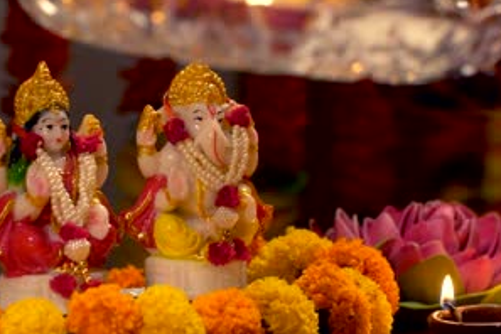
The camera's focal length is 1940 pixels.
<question>real length of the golden crown at (39, 95), in cm? Format: JSON</question>
<answer>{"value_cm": 3.2}</answer>
<question>What's the distance from my viewpoint to the pink lotus flower at (451, 240), in cm? Format: JSON</question>
<answer>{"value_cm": 124.9}</answer>
